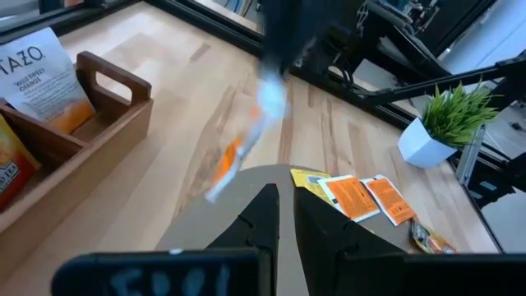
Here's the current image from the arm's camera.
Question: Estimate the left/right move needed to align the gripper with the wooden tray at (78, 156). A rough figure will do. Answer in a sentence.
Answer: The lateral move that lines the hand up with the wooden tray at (78, 156) is 14 cm to the left.

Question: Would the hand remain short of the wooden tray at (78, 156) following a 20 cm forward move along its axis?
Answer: No

